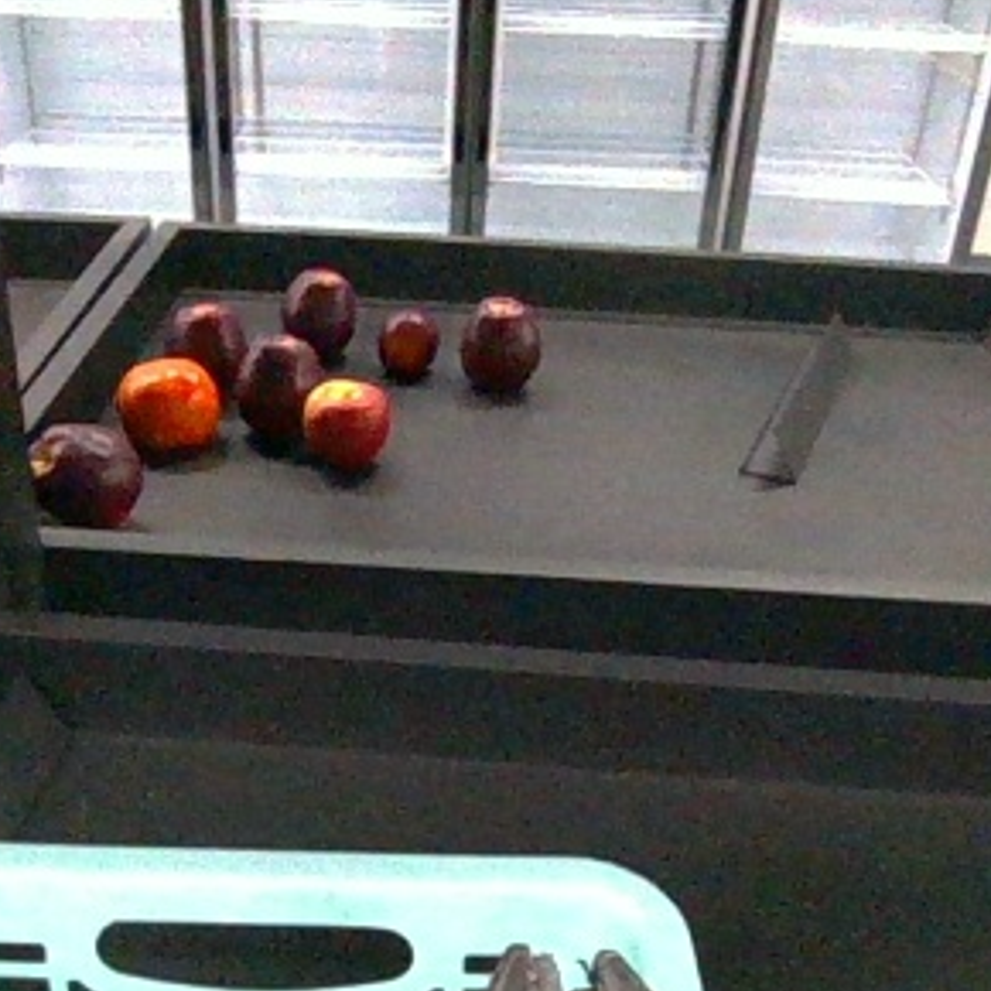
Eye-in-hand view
Width across the round red apple at (350, 411), please. In millimetres, please.
73 millimeters.
